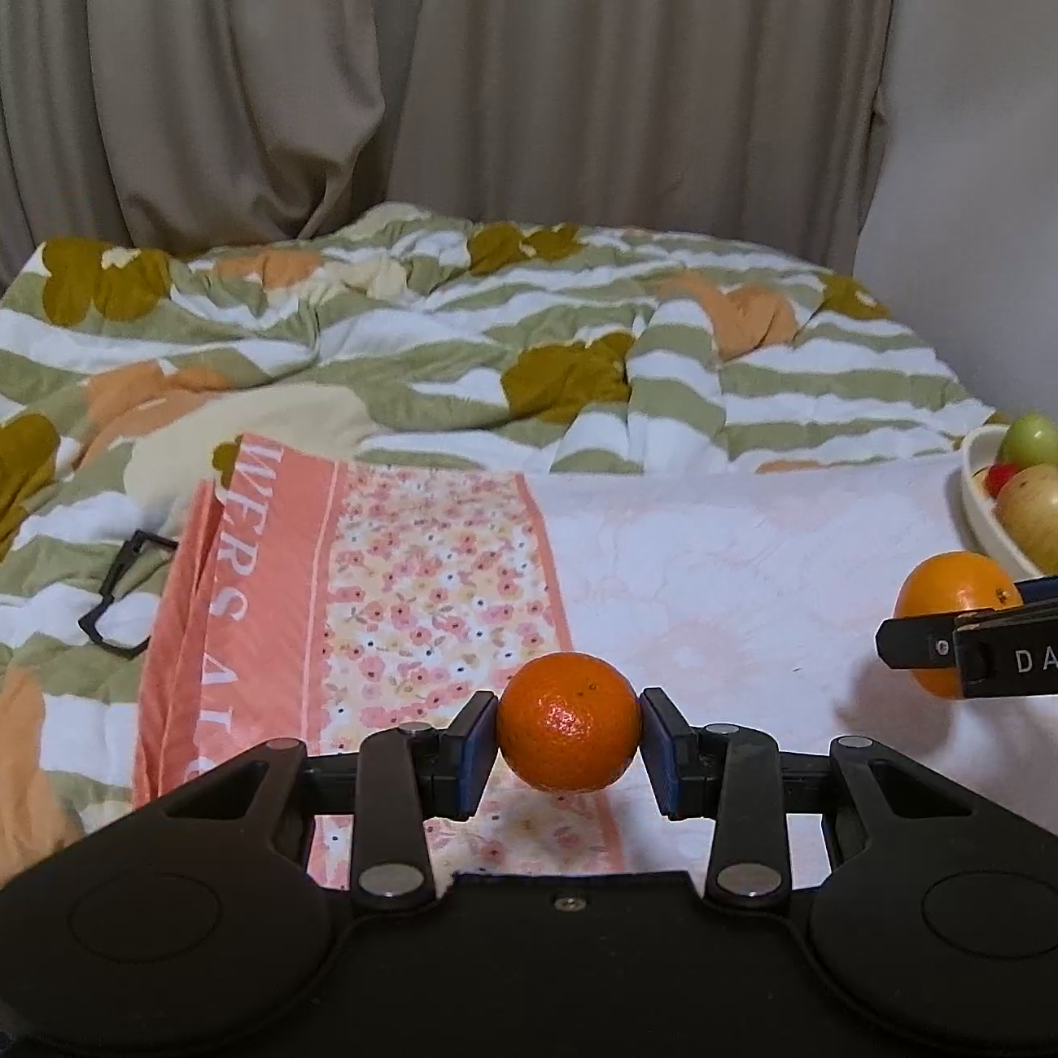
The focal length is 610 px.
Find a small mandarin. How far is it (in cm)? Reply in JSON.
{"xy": [569, 723], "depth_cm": 13.2}
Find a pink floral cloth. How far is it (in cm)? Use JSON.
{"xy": [425, 587], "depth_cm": 27.6}
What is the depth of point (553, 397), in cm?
67.8
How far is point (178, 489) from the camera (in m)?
0.53
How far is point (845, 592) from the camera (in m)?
0.30
